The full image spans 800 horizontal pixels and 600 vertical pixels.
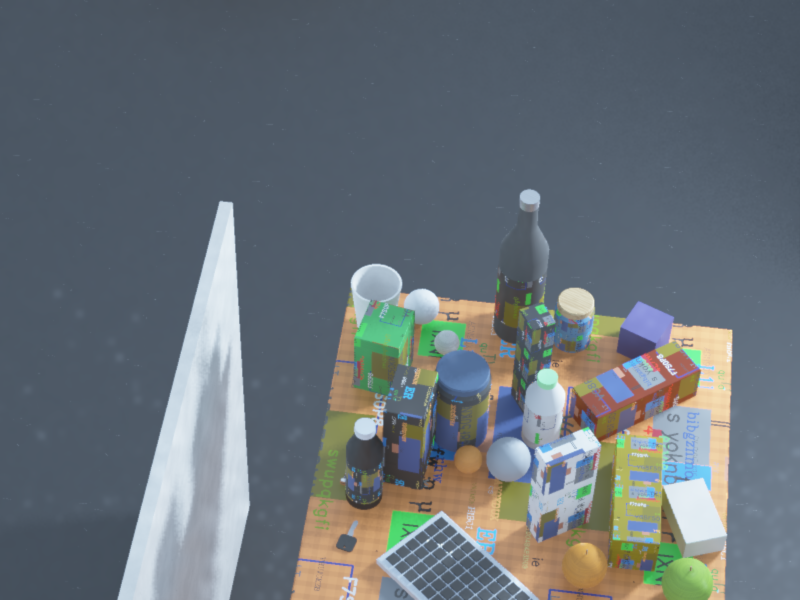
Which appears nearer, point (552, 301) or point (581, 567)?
point (581, 567)

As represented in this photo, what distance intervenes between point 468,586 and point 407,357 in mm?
411

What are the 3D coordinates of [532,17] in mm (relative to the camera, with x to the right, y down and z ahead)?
(310, -660, 4801)

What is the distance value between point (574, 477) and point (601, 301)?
1322 mm

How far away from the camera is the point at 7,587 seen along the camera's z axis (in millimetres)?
3748

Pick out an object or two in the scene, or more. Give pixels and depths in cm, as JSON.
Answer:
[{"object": "ball", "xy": [508, 459], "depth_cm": 305.7}, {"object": "jar", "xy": [462, 400], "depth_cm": 303.6}]

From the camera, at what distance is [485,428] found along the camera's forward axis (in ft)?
10.257

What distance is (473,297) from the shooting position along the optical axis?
4.231 m

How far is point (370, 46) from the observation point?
185.93 inches

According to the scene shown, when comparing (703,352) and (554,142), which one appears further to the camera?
(554,142)

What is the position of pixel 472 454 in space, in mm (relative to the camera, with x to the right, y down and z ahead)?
(109, 232, 3085)

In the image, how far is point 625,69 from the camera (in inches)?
184.71

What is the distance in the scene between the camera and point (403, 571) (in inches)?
117.13

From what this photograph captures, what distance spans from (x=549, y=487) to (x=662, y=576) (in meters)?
0.211

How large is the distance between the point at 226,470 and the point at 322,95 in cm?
133.1

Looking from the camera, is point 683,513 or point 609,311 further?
point 609,311

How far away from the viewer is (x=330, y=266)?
14.035ft

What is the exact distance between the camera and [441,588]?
2958 mm
